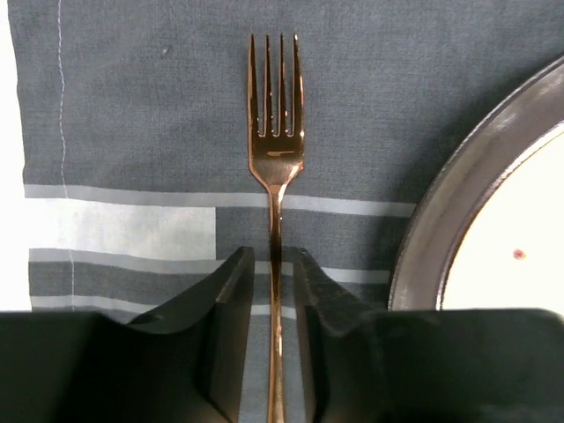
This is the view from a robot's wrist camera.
Operator: Horizontal alignment with the plate at (482, 242) requires moving which way, left or right? Tell me briefly.
Robot: Right!
Operator: Horizontal alignment with the cloth at (144, 194) requires moving which way, left or right? Tell me briefly.
Robot: Left!
Operator: Is the gripper going to be short of the cloth at (144, 194) even after moving 5 cm in the direction it points? Write 1 for yes and 0 for no.
Robot: 0
